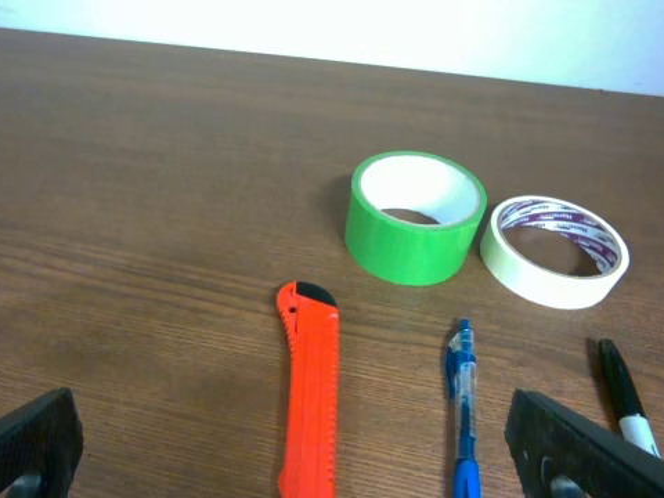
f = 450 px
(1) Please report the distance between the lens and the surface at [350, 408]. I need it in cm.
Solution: 24.3
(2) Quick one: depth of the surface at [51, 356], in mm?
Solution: 248
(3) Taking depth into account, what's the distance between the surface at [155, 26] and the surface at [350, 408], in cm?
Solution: 56.7
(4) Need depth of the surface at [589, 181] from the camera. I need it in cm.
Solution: 42.1
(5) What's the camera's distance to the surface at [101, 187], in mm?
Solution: 361
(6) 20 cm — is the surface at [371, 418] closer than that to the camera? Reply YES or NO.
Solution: NO
